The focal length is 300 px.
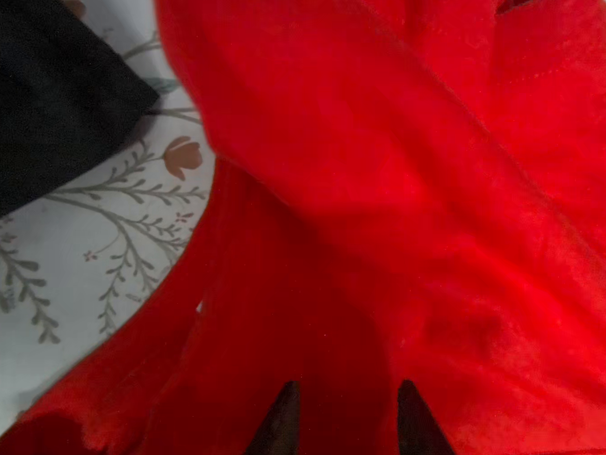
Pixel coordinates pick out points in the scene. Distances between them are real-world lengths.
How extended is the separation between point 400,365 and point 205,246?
82 millimetres

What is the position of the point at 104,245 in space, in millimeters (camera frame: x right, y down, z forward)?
(-75, 7, 130)

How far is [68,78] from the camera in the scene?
0.337ft

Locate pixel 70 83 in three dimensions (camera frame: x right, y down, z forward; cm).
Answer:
(-6.9, -4.1, 10.3)

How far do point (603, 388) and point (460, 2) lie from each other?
13.1 cm

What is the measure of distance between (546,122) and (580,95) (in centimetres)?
1.3

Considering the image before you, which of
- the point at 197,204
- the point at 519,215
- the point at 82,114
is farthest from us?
the point at 197,204

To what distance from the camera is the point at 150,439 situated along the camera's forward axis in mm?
103

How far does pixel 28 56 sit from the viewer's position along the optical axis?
0.10 m

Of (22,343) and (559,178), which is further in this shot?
(22,343)

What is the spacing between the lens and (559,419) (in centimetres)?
9.1

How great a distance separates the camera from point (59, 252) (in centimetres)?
13.1

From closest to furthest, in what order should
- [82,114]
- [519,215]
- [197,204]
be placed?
1. [519,215]
2. [82,114]
3. [197,204]

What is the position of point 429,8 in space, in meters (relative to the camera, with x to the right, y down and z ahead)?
(0.042, -0.067, 0.093)

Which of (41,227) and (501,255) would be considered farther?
(41,227)

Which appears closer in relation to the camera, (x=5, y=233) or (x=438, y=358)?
(x=438, y=358)

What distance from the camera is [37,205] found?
133 millimetres

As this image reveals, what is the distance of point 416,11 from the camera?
95 mm

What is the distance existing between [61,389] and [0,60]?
98 millimetres

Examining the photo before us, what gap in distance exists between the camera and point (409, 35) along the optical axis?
96 mm

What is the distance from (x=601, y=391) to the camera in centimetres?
8.9

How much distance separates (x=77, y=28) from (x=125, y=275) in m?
0.08

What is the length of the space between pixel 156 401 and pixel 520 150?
0.15 meters
